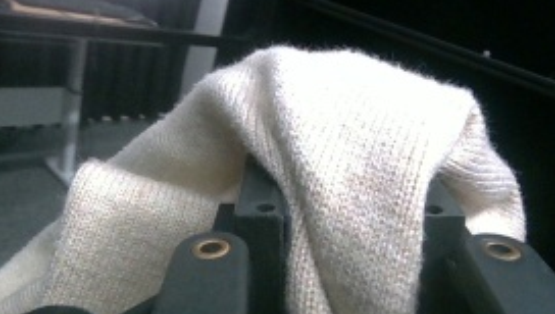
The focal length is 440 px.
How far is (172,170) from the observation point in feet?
0.386

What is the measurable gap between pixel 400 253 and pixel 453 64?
129.9 cm

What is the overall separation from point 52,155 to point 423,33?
5.601 feet

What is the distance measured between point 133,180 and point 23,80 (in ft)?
6.715

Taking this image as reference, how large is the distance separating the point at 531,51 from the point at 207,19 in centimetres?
199.3

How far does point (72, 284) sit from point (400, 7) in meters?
1.437

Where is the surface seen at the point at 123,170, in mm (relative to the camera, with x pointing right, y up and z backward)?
(-43, -4, -126)

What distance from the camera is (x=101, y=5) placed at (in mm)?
1641

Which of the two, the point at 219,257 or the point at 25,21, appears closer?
the point at 219,257

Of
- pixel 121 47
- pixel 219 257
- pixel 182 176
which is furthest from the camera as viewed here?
pixel 121 47

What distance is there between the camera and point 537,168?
45.35 inches

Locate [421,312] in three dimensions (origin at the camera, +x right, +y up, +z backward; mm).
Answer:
(26, -29, -80)

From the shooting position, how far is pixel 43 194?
5.905ft

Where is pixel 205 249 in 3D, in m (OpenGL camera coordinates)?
(-0.013, -0.016, -0.078)

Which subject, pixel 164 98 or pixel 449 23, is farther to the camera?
pixel 164 98

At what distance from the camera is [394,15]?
139.1 cm

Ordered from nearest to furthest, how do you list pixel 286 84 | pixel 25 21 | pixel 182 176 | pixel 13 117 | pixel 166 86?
pixel 286 84 < pixel 182 176 < pixel 25 21 < pixel 13 117 < pixel 166 86

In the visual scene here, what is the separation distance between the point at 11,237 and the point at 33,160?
57.8 cm

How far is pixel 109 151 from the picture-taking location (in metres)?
2.282

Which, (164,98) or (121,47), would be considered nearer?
(121,47)

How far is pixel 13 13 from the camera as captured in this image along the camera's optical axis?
1.100 m

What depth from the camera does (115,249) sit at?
10.2 cm

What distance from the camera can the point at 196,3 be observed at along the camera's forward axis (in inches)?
105.20
